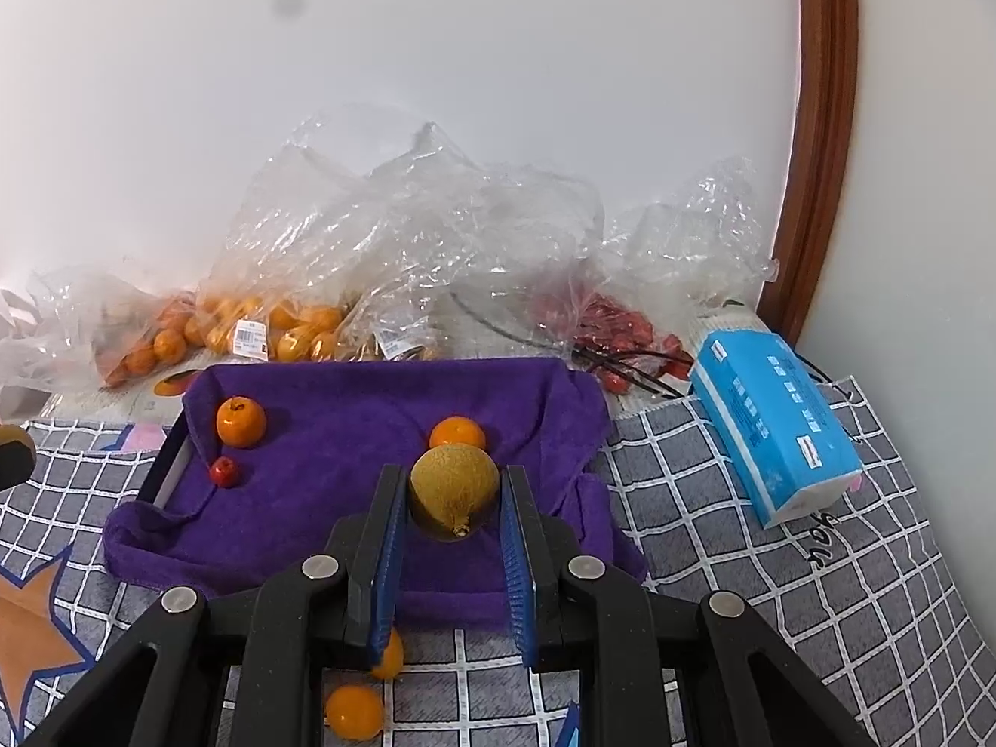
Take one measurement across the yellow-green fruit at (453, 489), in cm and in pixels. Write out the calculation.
Real span ≈ 2.4 cm
Edges: (453, 444), (453, 540)
Apparent span = 540 - 444 = 96 px
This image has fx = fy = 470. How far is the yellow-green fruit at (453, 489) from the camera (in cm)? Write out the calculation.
Distance from the camera = focal length · real span / apparent span = 470 · 2.4 / 96 = 11.8 cm
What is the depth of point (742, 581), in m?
0.234
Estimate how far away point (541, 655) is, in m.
0.063
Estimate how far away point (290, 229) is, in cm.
42.1
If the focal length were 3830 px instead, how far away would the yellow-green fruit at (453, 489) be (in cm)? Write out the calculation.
Distance from the camera = focal length · real span / apparent span = 3830 · 2.4 / 96 = 95.8 cm
